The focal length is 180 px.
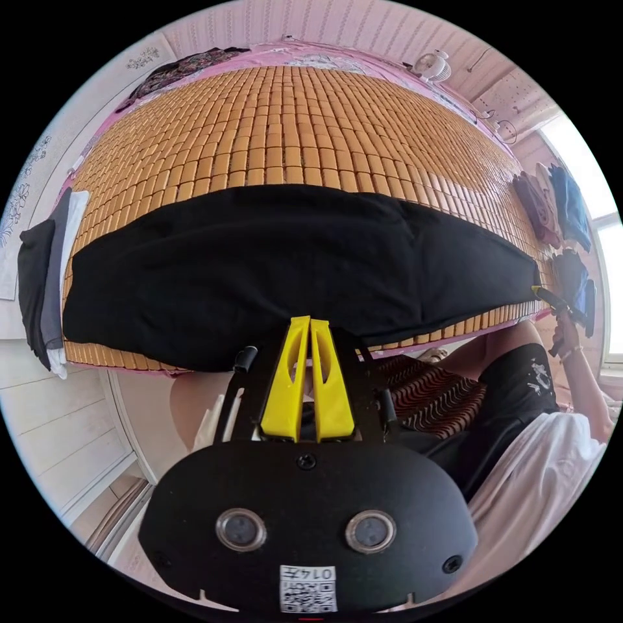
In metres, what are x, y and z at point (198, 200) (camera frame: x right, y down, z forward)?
(-0.134, -0.136, 0.161)

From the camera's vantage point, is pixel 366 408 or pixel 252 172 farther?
pixel 252 172

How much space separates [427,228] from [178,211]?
321mm

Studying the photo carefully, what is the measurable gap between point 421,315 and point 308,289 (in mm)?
142

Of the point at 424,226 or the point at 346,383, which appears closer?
the point at 346,383

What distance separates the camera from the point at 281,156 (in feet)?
0.63

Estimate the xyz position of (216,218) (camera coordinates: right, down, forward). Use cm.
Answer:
(-10.6, -10.8, 16.5)

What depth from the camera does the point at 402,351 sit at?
0.22 metres

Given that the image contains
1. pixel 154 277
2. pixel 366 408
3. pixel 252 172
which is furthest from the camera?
pixel 252 172

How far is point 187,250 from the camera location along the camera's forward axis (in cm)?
15.4

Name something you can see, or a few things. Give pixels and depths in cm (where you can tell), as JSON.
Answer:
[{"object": "black pants", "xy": [292, 272], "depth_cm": 17.7}, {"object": "bamboo mat", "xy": [292, 130]}]

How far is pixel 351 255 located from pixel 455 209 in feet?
0.85

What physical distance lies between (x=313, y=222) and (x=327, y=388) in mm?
160

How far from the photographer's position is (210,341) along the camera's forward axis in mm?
167

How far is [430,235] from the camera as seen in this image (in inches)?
8.19

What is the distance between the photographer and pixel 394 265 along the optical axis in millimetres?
193

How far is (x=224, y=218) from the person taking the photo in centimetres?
16.6

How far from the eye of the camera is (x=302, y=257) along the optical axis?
17.7cm
